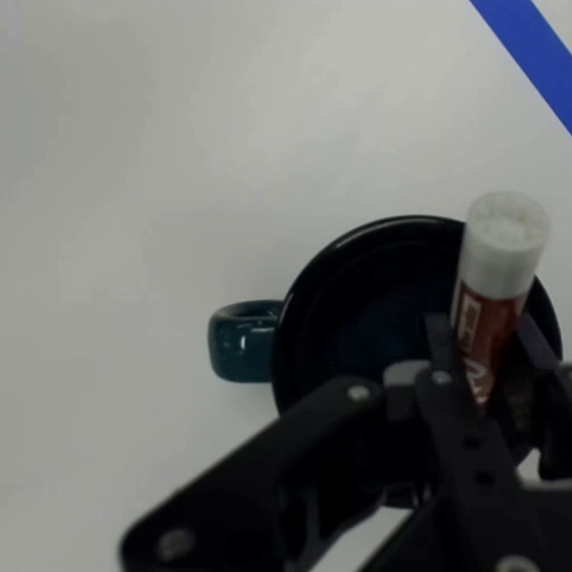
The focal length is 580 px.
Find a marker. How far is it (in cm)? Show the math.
Position in the image: (496, 269)
Opposite edges: (455, 284), (523, 307)
Size in the image = √((523 − 455)² + (307 − 284)²) = 72 px
Actual size ≈ 1.8 cm
Distance = focal length × actual size / size in the image = 580 × 1.8 / 72 = 14.5 cm
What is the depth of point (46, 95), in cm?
28.2
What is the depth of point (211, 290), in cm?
29.3
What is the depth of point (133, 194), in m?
0.287
